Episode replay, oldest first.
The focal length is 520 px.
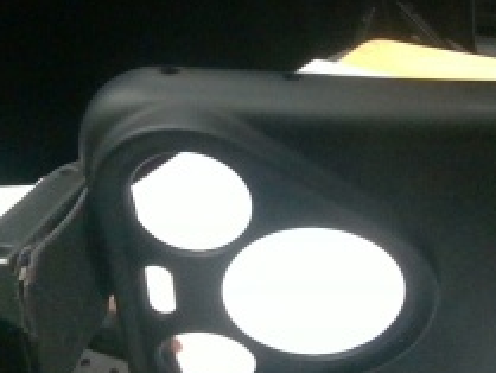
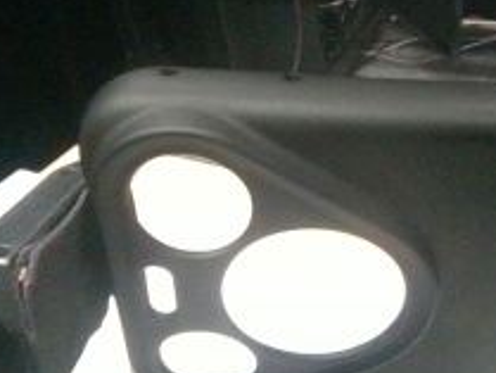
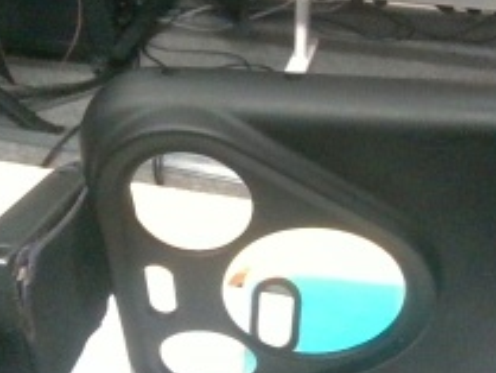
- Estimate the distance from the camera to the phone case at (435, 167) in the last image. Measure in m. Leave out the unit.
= 0.070
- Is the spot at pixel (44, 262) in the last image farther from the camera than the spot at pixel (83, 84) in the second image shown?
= no
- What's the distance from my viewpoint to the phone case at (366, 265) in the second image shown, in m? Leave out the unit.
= 0.079
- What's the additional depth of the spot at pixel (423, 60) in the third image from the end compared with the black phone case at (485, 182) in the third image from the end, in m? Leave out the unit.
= 0.494
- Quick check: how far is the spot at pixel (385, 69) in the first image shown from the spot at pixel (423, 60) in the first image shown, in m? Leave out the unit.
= 0.043
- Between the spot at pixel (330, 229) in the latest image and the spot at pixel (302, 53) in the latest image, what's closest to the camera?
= spot at pixel (330, 229) in the latest image
